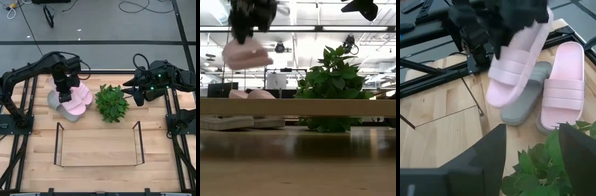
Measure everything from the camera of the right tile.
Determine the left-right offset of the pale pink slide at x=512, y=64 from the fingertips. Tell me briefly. Around 2.2 centimetres to the left.
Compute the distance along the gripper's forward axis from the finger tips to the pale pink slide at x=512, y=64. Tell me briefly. 25.6 centimetres in the pointing direction.
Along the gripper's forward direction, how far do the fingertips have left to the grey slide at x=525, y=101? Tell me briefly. Looks like 38.7 centimetres.
